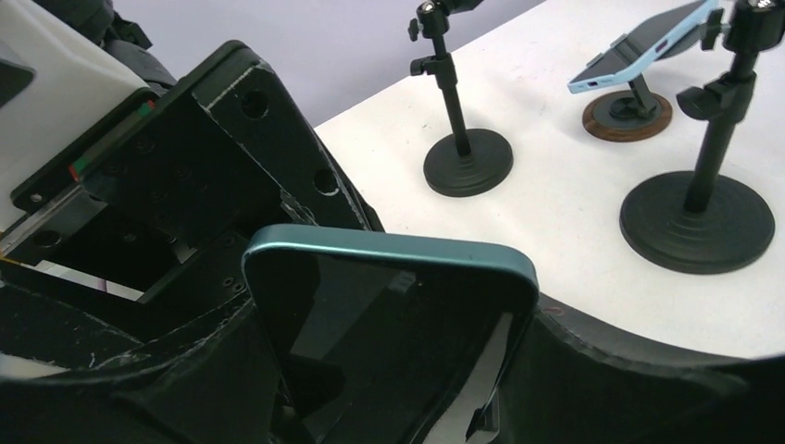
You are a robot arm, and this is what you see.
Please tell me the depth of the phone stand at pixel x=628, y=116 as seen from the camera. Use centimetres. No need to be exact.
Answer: approximately 46 centimetres
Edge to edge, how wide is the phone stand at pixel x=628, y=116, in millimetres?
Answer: approximately 90 millimetres
